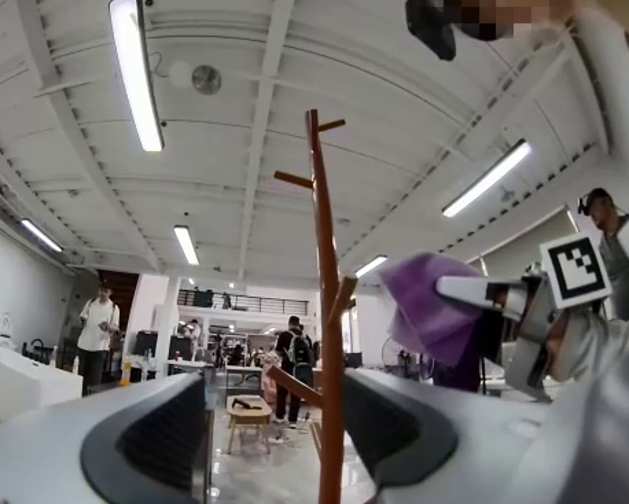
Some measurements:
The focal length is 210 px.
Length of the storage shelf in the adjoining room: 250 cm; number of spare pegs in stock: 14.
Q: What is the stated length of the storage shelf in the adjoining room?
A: The stated length of the storage shelf is 250 cm.
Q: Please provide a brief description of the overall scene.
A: The photo shows a spacious indoor room with a white beamed ceiling, seen from between the dark-padded jaws of a gripper. A reddish-brown stand with short pegs rises in the centre, and to its right another robotic gripper bearing a black-and-white square marker holds a purple cloth. Several people and various pieces of furniture are visible in the background.
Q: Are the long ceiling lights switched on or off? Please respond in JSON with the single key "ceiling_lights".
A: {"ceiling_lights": "on"}
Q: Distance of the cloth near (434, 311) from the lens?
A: 0.23 m
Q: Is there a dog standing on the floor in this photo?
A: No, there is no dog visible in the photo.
